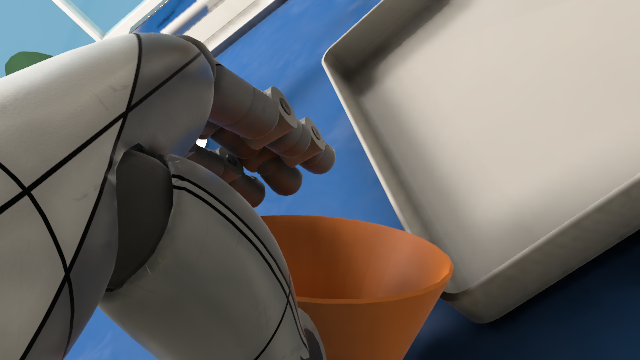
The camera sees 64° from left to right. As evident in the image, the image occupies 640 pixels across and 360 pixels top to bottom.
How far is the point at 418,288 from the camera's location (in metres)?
0.203

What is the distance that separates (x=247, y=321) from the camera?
9.4 centimetres

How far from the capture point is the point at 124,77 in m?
0.095

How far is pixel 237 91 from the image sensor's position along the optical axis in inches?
5.97

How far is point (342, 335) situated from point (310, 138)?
7.9 centimetres

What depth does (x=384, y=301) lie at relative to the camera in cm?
15.0

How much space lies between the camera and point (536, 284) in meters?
0.197

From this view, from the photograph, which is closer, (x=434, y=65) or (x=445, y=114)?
(x=445, y=114)

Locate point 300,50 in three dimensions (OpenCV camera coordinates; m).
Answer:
(-0.019, -0.127, 0.505)

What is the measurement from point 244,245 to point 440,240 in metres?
0.169

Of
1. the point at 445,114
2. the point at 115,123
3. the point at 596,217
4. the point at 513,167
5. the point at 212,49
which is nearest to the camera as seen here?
the point at 115,123

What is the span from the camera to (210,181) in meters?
0.092

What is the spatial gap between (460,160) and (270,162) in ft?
0.337

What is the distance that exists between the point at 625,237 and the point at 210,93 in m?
0.161

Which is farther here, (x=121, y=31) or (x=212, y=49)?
(x=121, y=31)

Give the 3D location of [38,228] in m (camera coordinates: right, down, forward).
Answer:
(-0.035, 0.006, 0.063)

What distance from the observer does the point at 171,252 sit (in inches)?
3.28

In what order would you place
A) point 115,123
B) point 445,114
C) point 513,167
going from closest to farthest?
1. point 115,123
2. point 513,167
3. point 445,114

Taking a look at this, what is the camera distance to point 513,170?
0.239 metres

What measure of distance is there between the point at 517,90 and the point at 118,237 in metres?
0.232

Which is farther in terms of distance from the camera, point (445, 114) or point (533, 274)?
point (445, 114)

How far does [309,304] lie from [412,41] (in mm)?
245

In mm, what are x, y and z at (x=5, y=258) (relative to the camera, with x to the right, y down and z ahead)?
(-36, 9, 59)
